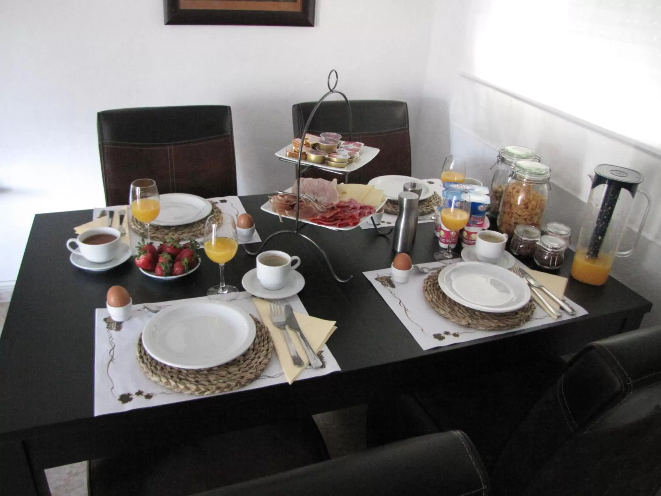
Measured across, the glass of orange juice at (221, 251) comes to 0.07 m.
Depth-wise, of the juice pitcher at (606, 222) and the woven round placemat at (211, 375), the nearer is the woven round placemat.
End to end, the white cloth placemat at (147, 393) spans about 0.43 m.
The maximum extent of the juice pitcher at (606, 222) is roughly 0.28 m.
The juice pitcher at (606, 222) is roughly 0.13 m across.
